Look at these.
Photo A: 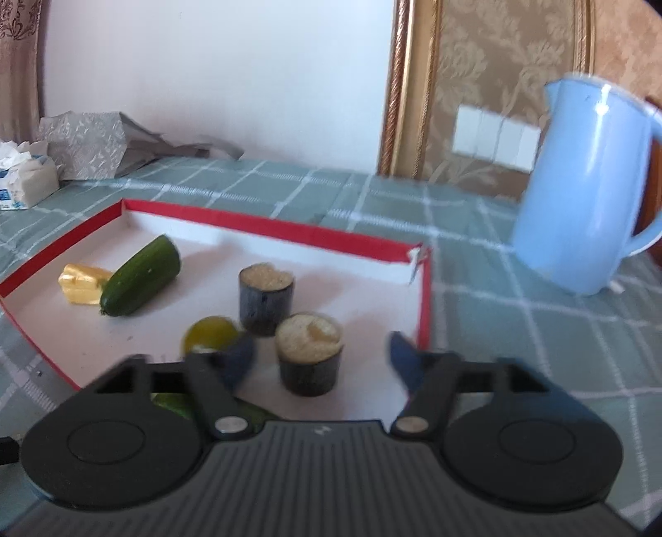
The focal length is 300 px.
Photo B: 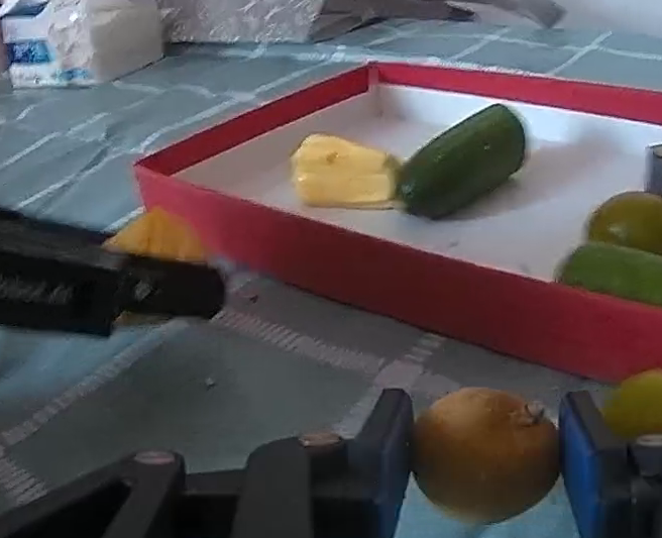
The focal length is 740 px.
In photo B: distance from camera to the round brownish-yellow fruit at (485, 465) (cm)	11.9
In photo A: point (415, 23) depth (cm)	39.7
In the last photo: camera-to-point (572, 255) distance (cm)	22.1
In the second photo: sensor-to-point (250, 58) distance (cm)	64.4
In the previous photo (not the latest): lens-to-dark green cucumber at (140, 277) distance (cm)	19.4
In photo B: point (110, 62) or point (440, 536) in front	point (440, 536)
